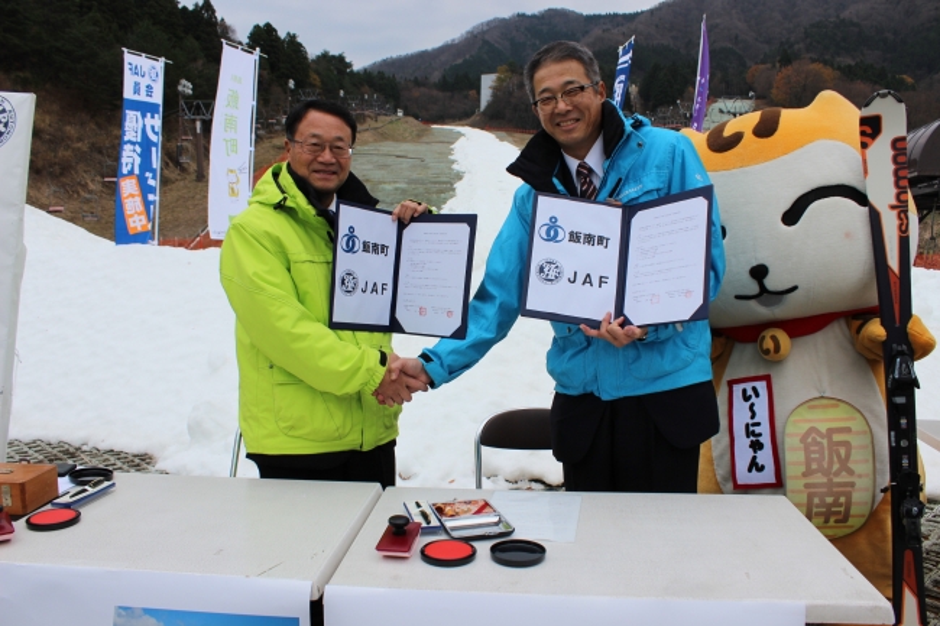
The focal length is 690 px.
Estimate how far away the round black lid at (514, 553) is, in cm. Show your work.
Edges: (490, 553), (545, 553)
Real size: about 11.7 cm
Apparent size = 545 - 490 = 55 px
Depth = focal length * real size / apparent size = 690 * 11.7 / 55 = 146.8 cm
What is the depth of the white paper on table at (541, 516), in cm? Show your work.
Edges: (489, 500), (580, 503)
Real size: about 23.0 cm
Apparent size = sqrt((580 - 489)^2 + (503 - 500)^2) = 91 px
Depth = focal length * real size / apparent size = 690 * 23.0 / 91 = 174.4 cm
